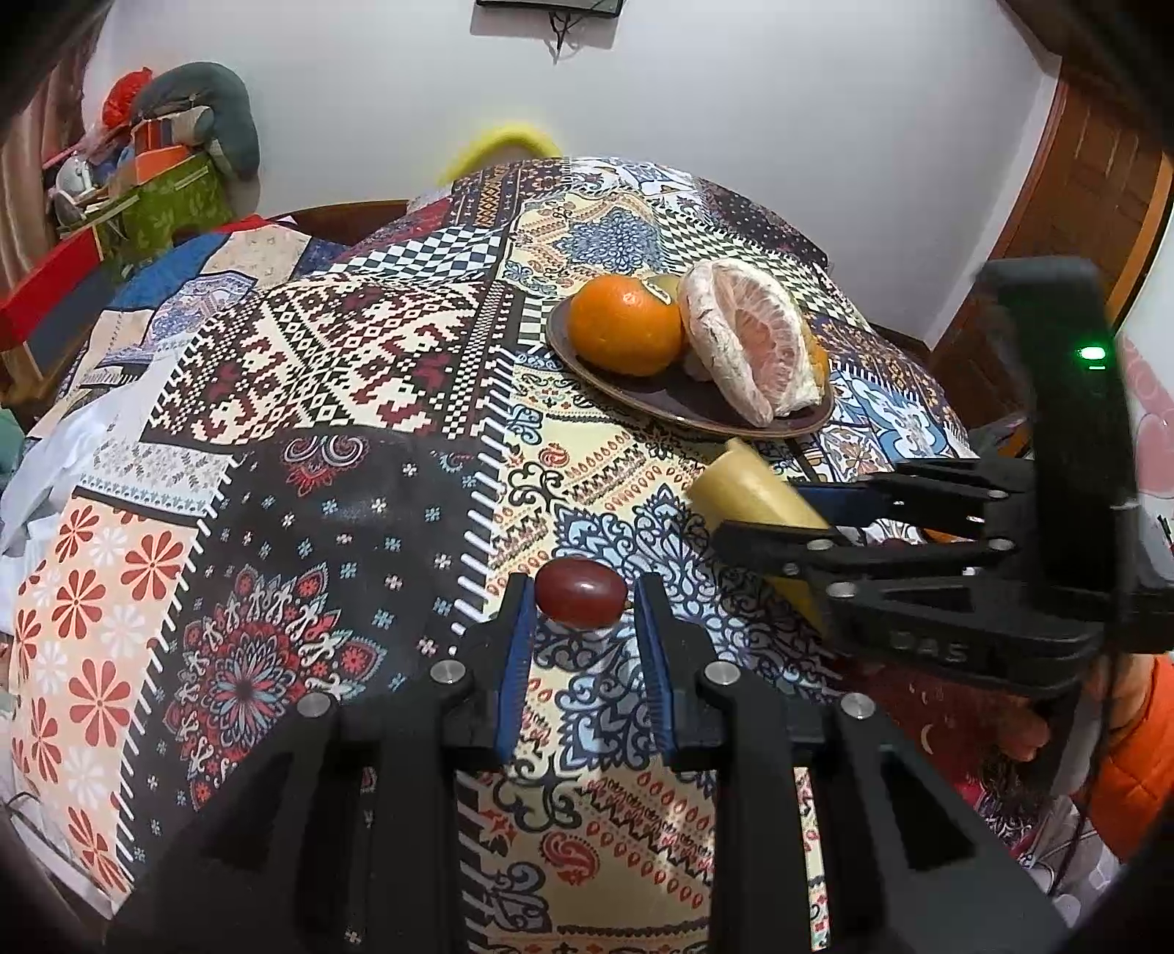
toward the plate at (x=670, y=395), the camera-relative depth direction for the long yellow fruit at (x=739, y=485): farther
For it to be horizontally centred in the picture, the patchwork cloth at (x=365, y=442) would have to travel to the right.
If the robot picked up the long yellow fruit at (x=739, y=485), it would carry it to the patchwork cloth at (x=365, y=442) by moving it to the left in the frame.
